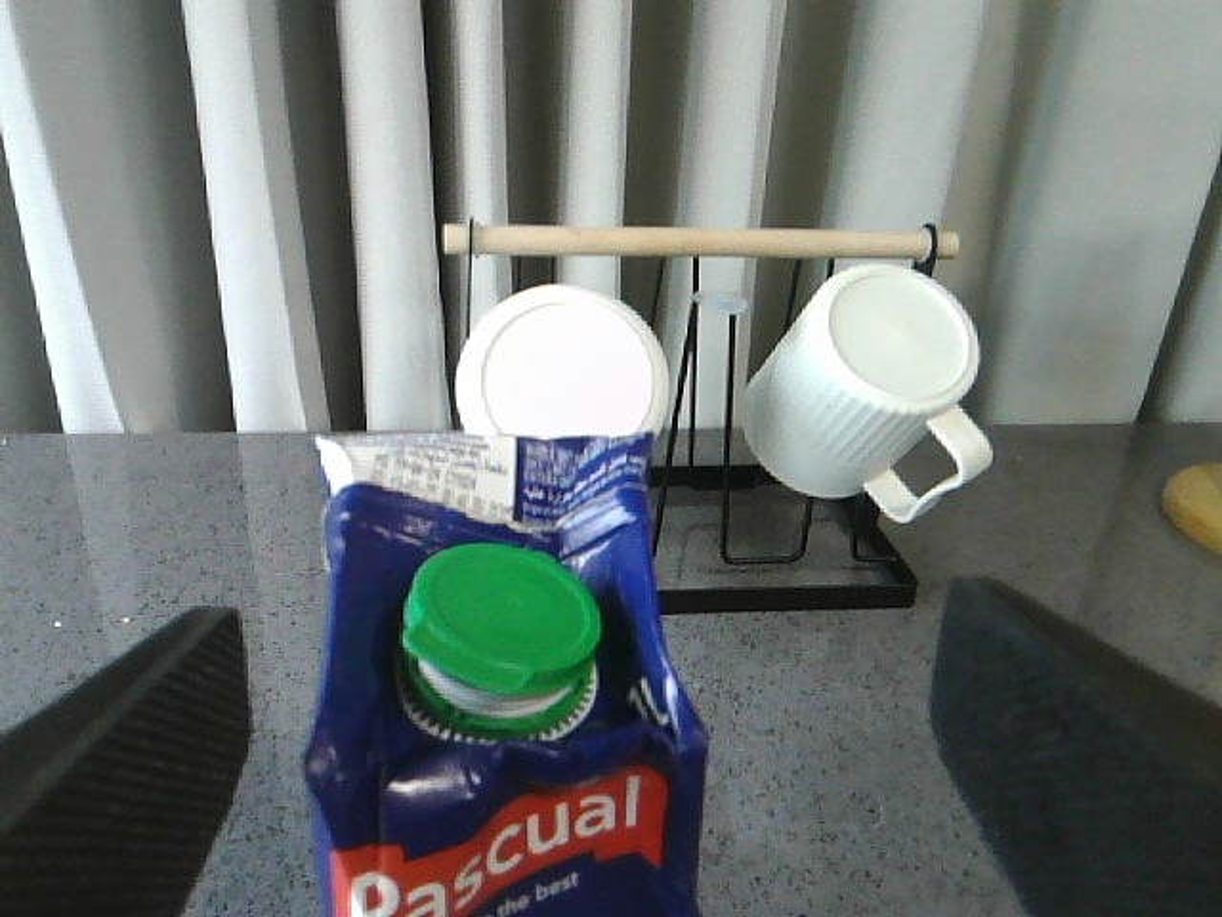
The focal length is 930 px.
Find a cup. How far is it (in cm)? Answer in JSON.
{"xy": [871, 371], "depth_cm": 39.4}
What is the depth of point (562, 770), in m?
0.14
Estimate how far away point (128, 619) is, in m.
0.45
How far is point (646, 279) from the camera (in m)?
0.57
